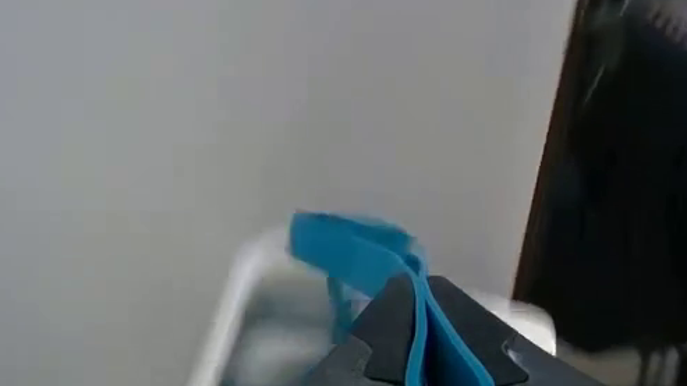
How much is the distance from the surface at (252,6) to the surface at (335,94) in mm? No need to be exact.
about 70mm

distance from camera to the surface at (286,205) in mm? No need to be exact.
about 284mm

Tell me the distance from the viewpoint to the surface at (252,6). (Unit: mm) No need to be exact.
about 279mm

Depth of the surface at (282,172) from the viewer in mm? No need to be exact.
about 283mm

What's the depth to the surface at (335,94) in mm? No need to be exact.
about 299mm

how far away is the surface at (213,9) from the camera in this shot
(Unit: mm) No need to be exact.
about 271mm

